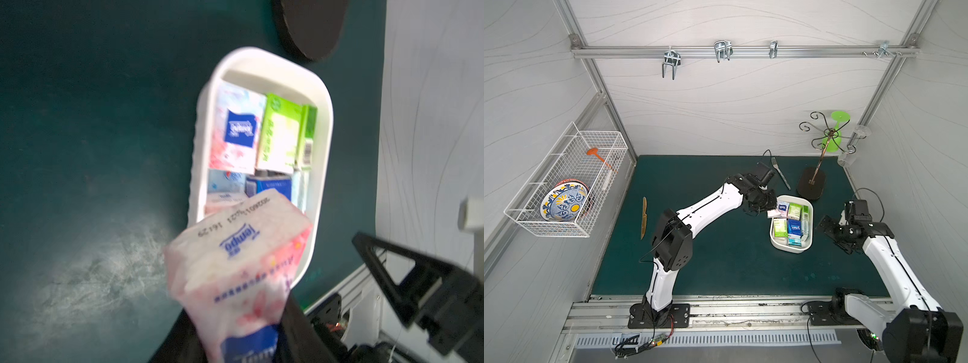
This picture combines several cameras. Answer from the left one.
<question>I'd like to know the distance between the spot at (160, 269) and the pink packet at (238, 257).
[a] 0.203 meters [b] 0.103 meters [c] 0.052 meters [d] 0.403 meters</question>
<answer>[a]</answer>
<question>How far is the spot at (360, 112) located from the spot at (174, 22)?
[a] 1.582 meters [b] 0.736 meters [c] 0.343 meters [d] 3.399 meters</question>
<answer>[c]</answer>
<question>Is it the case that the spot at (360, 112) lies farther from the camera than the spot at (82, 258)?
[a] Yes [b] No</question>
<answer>[a]</answer>
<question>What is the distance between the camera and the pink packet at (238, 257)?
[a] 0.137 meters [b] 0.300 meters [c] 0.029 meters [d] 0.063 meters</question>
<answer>[d]</answer>
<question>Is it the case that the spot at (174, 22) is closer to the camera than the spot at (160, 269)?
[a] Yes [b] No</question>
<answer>[a]</answer>
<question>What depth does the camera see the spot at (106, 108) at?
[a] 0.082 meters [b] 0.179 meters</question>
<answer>[b]</answer>
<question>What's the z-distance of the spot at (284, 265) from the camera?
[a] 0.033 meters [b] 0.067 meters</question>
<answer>[b]</answer>
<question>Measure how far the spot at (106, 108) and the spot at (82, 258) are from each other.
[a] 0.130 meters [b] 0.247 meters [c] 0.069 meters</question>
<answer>[a]</answer>
